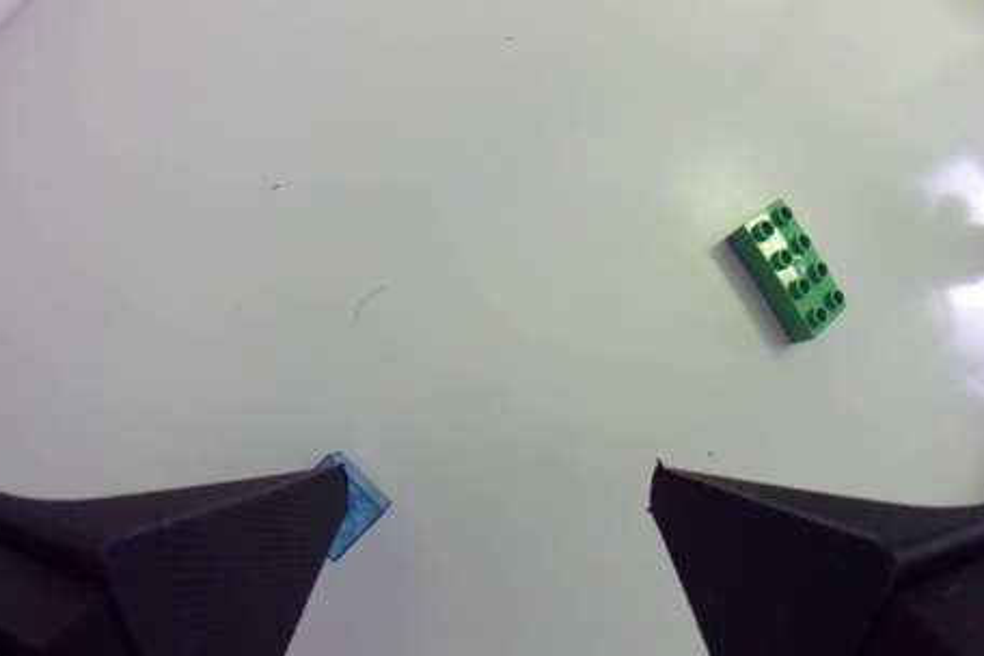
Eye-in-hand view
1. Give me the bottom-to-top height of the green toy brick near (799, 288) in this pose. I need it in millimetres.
22 millimetres
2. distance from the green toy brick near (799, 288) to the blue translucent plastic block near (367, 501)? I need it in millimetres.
207 millimetres
